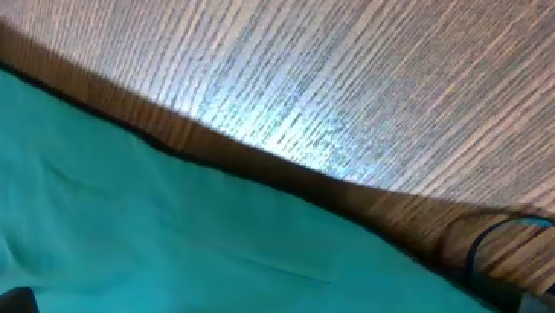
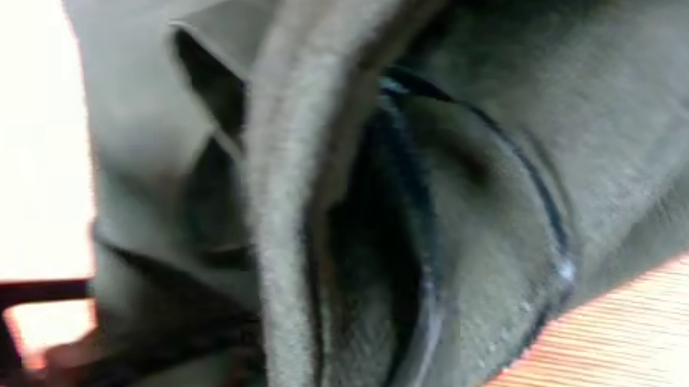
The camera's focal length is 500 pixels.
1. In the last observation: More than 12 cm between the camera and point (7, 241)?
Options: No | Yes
Yes
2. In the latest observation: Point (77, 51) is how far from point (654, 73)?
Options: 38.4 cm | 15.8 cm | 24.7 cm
24.7 cm
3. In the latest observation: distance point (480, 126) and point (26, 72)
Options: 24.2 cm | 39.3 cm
24.2 cm
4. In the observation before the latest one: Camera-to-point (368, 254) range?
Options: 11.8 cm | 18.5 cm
18.5 cm
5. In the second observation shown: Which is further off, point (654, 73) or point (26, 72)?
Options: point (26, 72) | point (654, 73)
point (26, 72)
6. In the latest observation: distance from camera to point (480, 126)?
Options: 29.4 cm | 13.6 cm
13.6 cm
